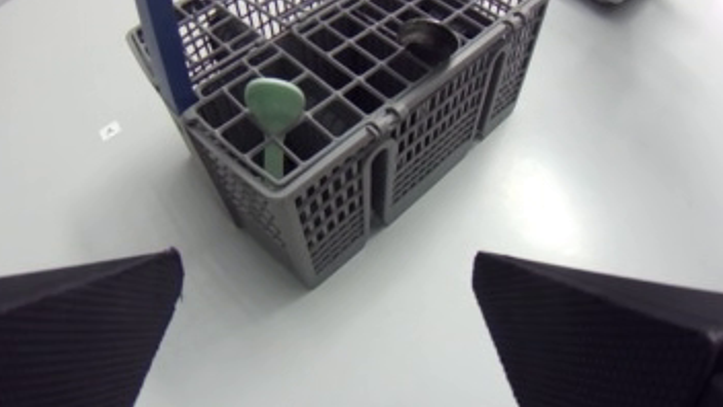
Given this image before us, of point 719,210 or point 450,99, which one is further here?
point 719,210

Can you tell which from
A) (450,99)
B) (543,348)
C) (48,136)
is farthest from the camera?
(48,136)

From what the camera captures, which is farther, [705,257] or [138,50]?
[705,257]

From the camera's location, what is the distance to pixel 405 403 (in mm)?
244

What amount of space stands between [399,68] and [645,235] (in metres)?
0.220

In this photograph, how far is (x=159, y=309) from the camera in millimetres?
101

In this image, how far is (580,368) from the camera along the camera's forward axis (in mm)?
75

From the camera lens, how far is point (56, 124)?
1.142 feet

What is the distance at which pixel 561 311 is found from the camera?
8.2 cm

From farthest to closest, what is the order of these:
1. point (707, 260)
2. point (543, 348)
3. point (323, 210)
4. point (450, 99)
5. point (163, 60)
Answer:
point (707, 260) > point (450, 99) > point (323, 210) > point (163, 60) > point (543, 348)

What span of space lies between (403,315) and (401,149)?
100 millimetres

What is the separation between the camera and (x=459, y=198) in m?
0.308

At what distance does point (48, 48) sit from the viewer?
15.91 inches

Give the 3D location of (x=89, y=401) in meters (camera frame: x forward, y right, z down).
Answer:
(0.070, -0.049, 0.038)

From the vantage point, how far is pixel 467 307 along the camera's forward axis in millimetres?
271

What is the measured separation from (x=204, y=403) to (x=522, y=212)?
234mm

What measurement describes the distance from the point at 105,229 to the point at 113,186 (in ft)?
0.121

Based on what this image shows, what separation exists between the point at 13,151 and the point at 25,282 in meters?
0.378

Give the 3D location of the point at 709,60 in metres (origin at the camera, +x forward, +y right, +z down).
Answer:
(0.379, 0.377, -0.137)

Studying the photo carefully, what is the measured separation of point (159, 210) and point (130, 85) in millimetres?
142

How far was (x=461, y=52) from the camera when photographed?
210mm

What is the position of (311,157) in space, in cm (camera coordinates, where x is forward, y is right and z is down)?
(19.3, -2.1, -1.9)
